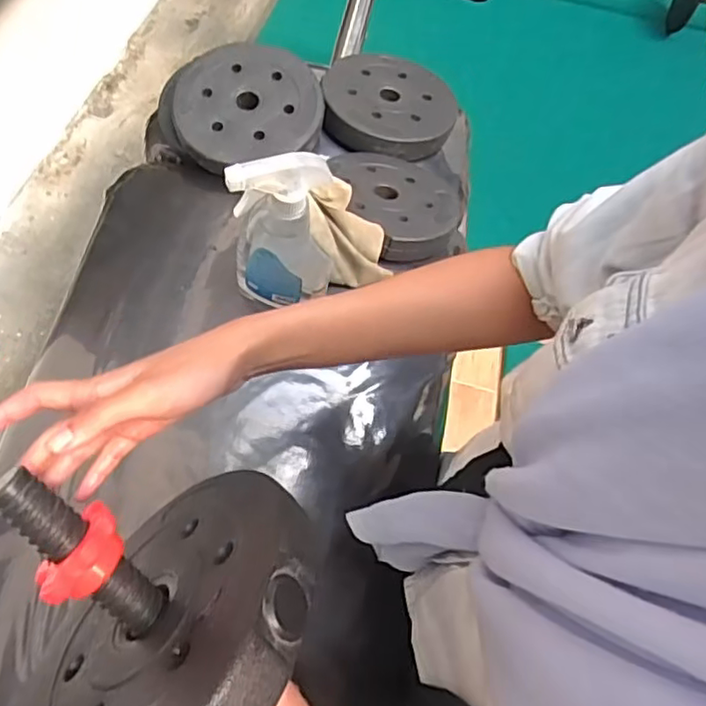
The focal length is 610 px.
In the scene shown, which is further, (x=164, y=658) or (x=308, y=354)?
(x=308, y=354)

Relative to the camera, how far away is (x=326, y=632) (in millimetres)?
602

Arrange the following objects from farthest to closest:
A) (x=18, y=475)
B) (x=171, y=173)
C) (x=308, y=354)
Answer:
1. (x=171, y=173)
2. (x=308, y=354)
3. (x=18, y=475)

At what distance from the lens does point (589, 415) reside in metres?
0.23

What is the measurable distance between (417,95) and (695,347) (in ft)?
2.42

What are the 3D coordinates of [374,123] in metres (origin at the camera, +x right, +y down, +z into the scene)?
(0.023, -0.306, 0.778)

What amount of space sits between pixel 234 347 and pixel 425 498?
0.685ft

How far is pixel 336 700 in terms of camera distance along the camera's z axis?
59.5cm

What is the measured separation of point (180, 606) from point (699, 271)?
27.3cm

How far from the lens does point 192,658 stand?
0.915ft

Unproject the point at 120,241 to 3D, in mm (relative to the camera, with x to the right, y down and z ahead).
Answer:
(-280, -135, 680)

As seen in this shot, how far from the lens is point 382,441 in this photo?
651 mm

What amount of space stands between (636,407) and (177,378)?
20.5 cm

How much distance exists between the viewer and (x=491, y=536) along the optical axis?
0.982ft

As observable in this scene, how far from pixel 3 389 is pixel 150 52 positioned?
3.157 ft

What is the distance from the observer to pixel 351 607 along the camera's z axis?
607mm

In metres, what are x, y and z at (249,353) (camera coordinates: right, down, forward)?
(-0.061, -0.002, 0.339)

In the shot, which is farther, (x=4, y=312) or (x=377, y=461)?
(x=4, y=312)

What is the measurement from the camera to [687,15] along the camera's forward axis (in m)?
1.98

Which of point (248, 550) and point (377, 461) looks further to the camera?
point (377, 461)

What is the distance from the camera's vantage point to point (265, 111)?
731 millimetres

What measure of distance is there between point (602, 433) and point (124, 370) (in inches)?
8.82

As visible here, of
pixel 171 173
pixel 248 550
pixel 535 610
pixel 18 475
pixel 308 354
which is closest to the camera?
pixel 535 610
